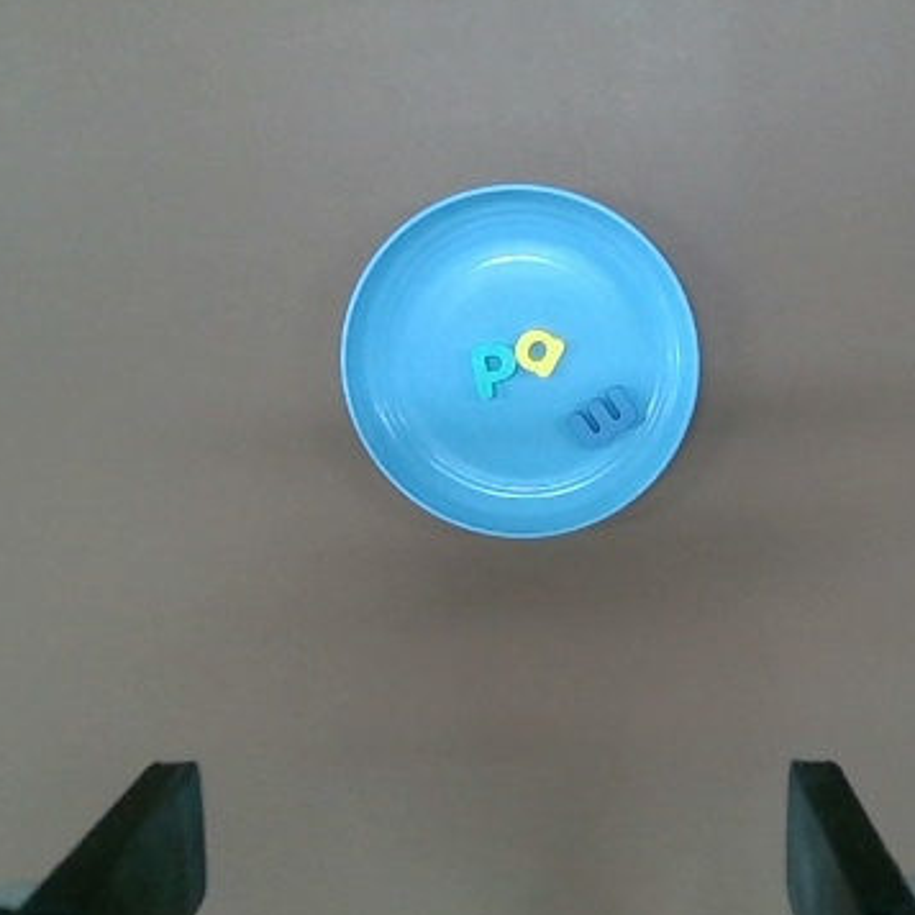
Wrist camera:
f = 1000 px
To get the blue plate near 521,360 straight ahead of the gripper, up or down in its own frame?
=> It's up.
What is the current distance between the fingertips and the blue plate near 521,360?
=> Estimated at 409 mm.
